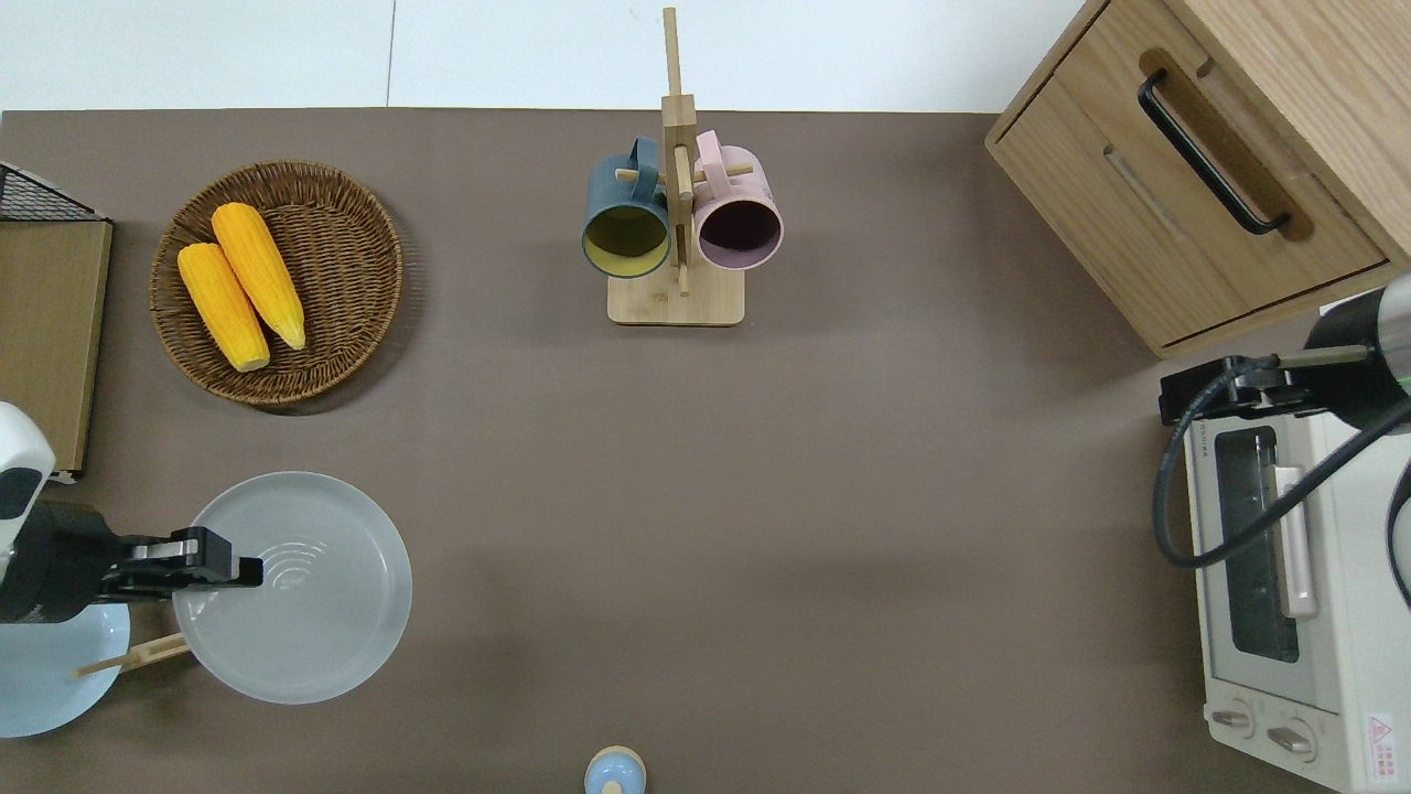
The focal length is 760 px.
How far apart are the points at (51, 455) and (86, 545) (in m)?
0.07
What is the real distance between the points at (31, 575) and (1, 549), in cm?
2.9
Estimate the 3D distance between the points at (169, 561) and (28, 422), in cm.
13.0
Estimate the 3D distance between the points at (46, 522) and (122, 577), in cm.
6.5
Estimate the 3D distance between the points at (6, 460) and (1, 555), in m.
0.05
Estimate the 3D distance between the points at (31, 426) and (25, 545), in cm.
7.0
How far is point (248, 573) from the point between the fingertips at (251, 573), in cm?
2.3
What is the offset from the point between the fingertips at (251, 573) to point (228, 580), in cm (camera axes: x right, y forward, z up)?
0.0, -2.9, 0.2
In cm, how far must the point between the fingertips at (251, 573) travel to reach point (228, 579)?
2.9
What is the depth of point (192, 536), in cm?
50.2
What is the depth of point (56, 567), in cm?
44.6
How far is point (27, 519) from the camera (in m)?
0.44
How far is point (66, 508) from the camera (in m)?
0.47
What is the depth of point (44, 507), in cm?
45.7
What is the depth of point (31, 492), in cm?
41.8
